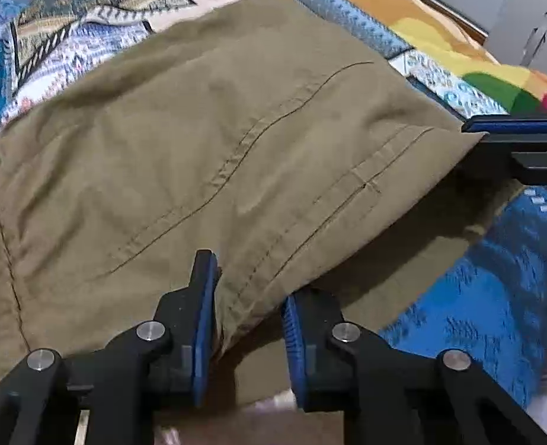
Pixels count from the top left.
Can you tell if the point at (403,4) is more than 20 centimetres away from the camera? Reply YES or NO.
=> YES.
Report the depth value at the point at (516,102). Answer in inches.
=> 11.5 inches.
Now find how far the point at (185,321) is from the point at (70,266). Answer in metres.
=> 0.089 metres.
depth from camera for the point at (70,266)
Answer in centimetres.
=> 14.1 centimetres.
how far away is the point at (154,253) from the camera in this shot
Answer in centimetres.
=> 14.4 centimetres.
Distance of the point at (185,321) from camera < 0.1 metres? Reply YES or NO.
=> YES.
